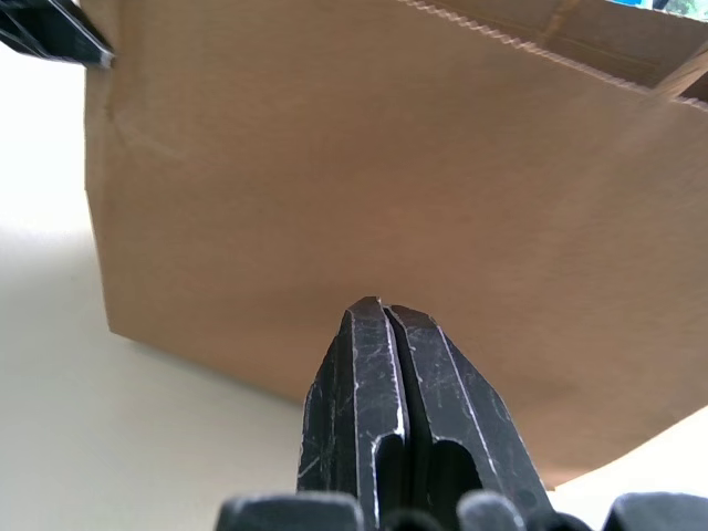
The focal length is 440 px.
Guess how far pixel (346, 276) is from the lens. Roughly 4.4 in.
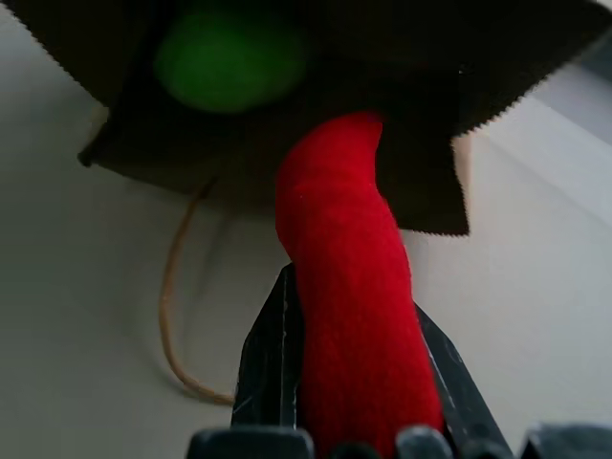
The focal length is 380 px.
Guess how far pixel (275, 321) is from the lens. Roughly 2.7 in.
